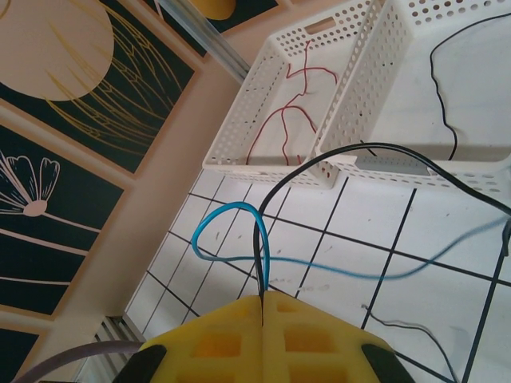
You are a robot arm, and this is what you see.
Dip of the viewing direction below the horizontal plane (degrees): 37
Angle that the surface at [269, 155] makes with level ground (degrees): 0
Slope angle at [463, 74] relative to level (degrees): 1
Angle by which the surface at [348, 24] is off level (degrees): 83
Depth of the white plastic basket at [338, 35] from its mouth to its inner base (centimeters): 7.8
